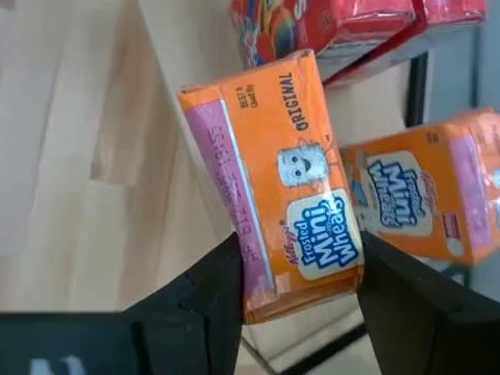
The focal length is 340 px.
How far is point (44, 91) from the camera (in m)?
0.32
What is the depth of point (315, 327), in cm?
24.0
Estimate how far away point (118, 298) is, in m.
0.33
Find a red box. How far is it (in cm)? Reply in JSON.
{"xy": [341, 27], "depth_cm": 14.3}
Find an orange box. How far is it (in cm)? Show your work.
Pixel: (433, 198)
Opposite edges: (420, 127), (450, 259)
Apparent span = √((450 - 420)² + (259 - 127)²) = 135 px
True span ≈ 7.0 cm
Distance from the camera = focal length × true span / apparent span = 340 × 7.0 / 135 = 17.6 cm
